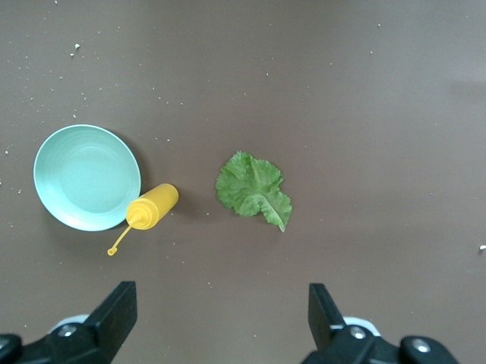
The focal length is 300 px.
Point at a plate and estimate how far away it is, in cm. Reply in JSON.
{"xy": [86, 172], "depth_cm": 55.4}
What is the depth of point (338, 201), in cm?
56.0
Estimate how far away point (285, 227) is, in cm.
57.0
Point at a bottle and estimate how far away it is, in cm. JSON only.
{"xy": [147, 208], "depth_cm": 41.6}
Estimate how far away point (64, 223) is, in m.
0.55
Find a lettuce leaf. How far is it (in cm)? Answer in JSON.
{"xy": [248, 181], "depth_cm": 54.8}
